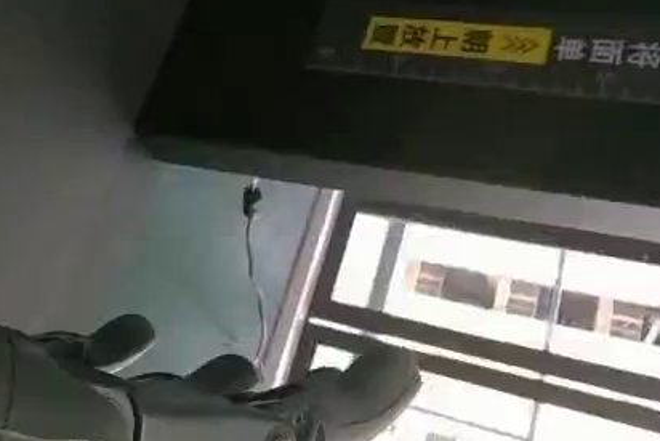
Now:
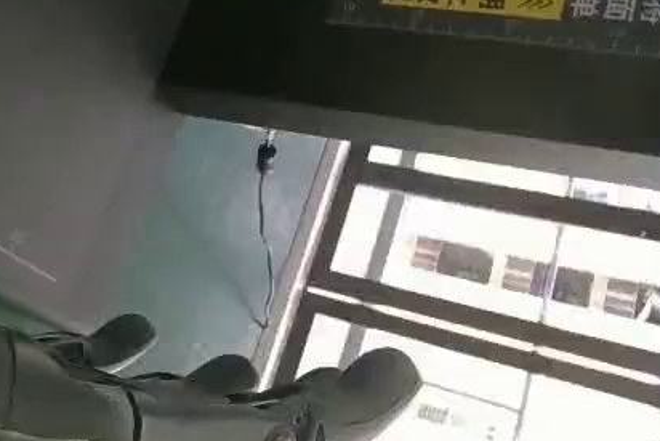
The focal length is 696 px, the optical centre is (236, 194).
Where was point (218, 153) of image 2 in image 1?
[202, 198]
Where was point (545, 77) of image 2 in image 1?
[531, 124]
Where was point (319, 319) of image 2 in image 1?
[321, 350]
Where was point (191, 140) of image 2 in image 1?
[173, 187]
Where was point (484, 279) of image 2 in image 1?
[488, 305]
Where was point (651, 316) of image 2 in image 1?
[657, 340]
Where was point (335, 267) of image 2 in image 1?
[336, 296]
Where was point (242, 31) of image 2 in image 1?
[221, 78]
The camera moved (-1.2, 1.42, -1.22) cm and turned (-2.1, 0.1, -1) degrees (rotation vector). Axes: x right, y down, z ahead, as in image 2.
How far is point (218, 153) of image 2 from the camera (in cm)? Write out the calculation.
Match in image 1: (202, 198)
Lens distortion: small
Without the rotation = (202, 198) rotated by (2.1, -0.1, 1) degrees = (201, 172)
Shift in y = 172 − 153 = 19 px
Pixels from centre = 172 − 194 = -22 px
Depth = (focal length × move down − pixels from centre × move ahead) / shift = (696 × 1.42 − (-22) × (-1.22)) / 19 = (988.32 − 26.84) / 19 = 961.48 / 19 = 50.6 cm
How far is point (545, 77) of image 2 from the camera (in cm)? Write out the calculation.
Match in image 1: (531, 124)
Lens distortion: small
Without the rotation = (531, 124) rotated by (2.1, -0.1, 1) degrees = (532, 103)
Shift in y = 103 − 77 = 26 px
Pixels from centre = 103 − 194 = -91 px
Depth = (focal length × move down − pixels from centre × move ahead) / shift = (696 × 1.42 − (-91) × (-1.22)) / 26 = (988.32 − 111.02) / 26 = 877.3 / 26 = 33.7 cm
